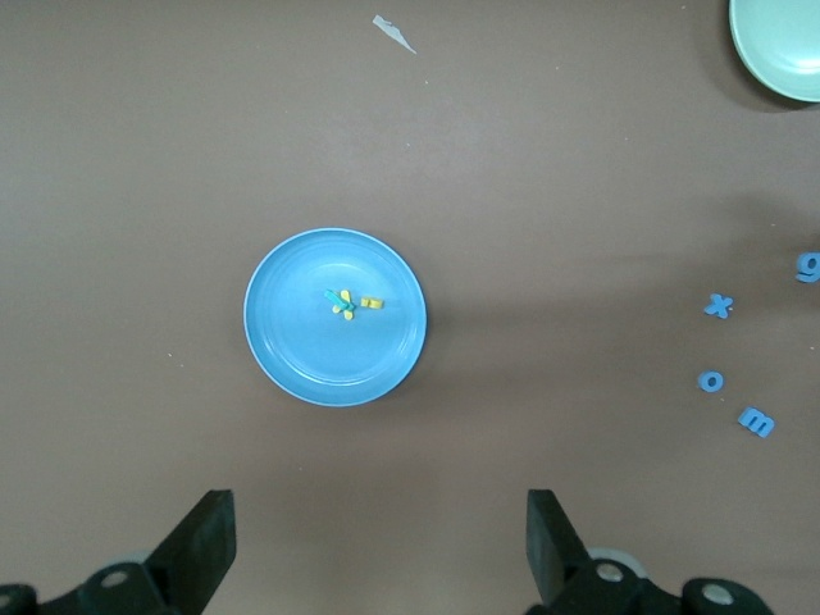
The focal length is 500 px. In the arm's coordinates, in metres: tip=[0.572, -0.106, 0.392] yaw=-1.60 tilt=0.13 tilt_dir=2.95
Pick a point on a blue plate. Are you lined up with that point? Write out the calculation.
Blue plate: pixel (328, 359)
Spot straight below the gripper: (411, 294)
Gap right in the picture ≈ -0.096 m
Gap up in the picture ≈ -0.074 m
Picture right, in the arm's axes = (cos(yaw), sin(yaw)) = (cos(-1.60), sin(-1.60)) = (-0.029, -1.000)
Picture up, in the arm's axes = (-sin(yaw), cos(yaw)) = (1.000, -0.029)
Move = gap right × picture right + gap up × picture up = -0.096 × (-0.029, -1.000) + (-0.074) × (1.000, -0.029) = (-0.071, 0.098) m
Target = tip + move = (0.572, -0.106) + (-0.071, 0.098) = (0.501, -0.008) m
Length of the move = √((-0.071)² + 0.098²) = 0.121 m
Lined up (within 0.02 m)? 0.121 ≥ 0.02, so no
